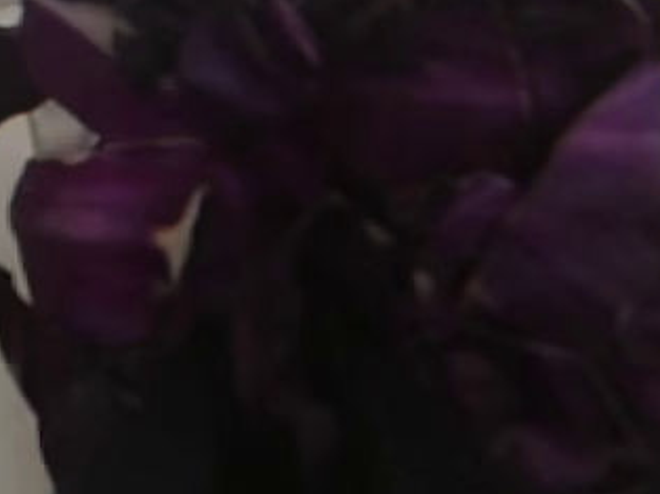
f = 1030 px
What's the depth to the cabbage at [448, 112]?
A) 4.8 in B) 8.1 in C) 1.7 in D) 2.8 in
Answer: A
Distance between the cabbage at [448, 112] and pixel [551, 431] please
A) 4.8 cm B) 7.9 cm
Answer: A
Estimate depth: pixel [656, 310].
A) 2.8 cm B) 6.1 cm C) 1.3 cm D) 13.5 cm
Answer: D
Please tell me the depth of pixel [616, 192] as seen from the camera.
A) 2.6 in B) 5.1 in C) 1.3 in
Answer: B
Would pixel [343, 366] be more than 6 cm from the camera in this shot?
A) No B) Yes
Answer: B
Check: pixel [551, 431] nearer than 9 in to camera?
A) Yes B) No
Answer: A
